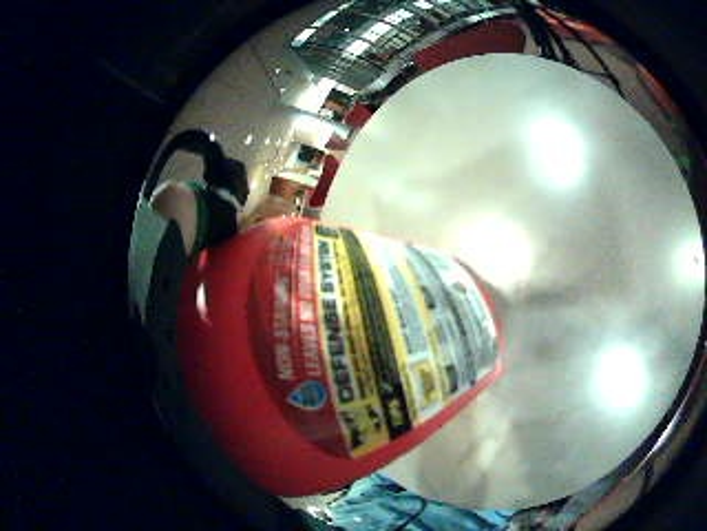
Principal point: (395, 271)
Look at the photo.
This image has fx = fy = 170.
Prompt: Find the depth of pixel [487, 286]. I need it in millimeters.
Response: The camera is 115 millimeters from pixel [487, 286].

